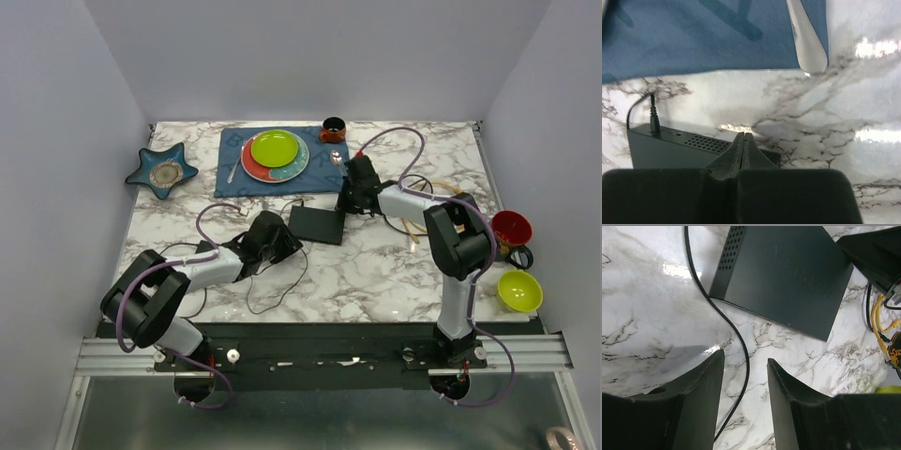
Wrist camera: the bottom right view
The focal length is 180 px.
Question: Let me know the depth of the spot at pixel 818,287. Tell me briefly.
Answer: The camera is 18.9 cm from the spot at pixel 818,287.

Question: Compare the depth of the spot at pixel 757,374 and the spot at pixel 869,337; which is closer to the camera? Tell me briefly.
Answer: The spot at pixel 757,374.

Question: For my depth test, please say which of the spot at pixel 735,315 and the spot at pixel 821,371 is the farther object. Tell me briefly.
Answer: The spot at pixel 821,371 sits farther back.

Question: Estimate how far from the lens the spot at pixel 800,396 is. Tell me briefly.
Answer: Maybe 7.3 cm.

